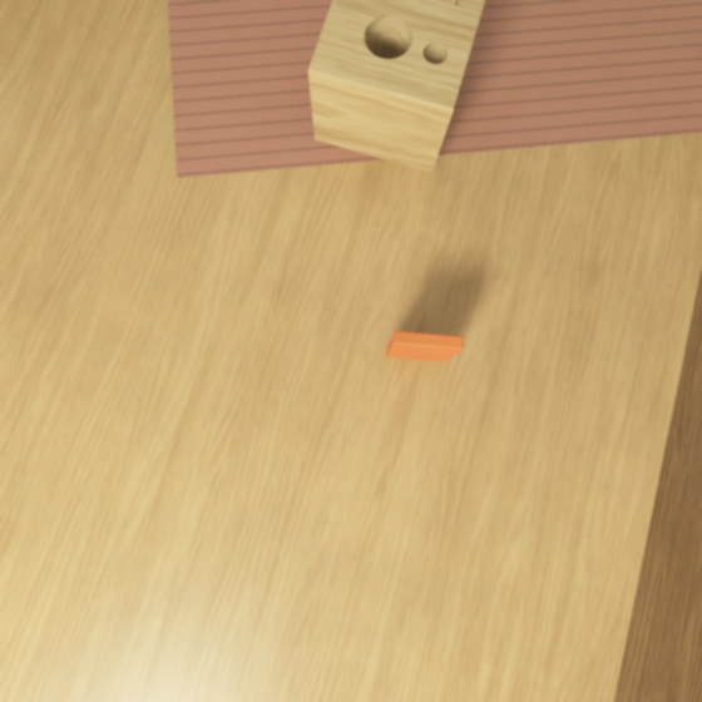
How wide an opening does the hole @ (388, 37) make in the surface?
around 1.2 inches
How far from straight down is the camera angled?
around 9°
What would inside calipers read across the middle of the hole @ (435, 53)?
around 0.6 inches
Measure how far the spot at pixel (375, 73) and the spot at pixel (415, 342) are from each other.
around 6.4 inches
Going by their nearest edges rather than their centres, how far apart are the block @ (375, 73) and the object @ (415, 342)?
around 5.2 inches
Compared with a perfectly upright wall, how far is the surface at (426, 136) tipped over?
around 0°
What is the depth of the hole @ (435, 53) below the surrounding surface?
around 0.5 inches
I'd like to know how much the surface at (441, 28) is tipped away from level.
around 0°
